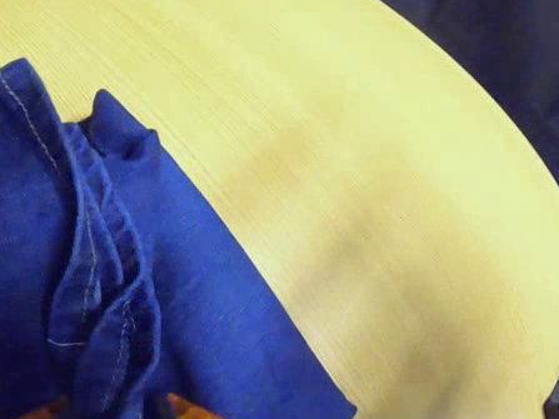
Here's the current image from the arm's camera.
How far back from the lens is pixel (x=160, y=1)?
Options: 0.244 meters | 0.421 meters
0.244 meters

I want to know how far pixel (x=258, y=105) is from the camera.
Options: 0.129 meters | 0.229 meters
0.229 meters

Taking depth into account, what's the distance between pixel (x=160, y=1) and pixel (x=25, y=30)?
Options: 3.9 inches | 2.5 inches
3.9 inches

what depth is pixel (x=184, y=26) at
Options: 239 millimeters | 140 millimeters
239 millimeters

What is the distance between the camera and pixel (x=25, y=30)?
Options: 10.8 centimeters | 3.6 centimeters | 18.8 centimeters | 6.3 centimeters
18.8 centimeters

